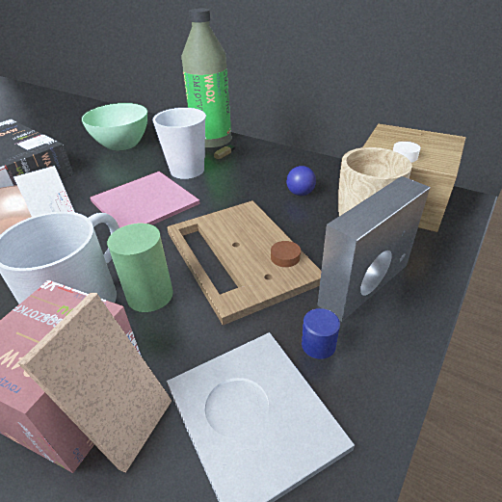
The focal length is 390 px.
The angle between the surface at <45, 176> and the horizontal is 57 deg.
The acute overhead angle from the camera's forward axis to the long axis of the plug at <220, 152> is 39 deg.
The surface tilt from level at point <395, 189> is 0 deg.
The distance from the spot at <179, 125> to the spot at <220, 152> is 8 cm.
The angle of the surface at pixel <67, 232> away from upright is 0 deg.
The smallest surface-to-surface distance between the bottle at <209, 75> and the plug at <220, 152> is 2 cm.
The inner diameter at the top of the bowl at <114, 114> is 10 cm.
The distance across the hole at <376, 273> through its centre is 5 cm.
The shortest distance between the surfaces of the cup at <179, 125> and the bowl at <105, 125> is 8 cm.
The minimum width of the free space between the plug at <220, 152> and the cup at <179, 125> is 3 cm.
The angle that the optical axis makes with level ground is 40 deg.
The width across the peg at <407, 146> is 3 cm.
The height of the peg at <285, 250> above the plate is 1 cm.
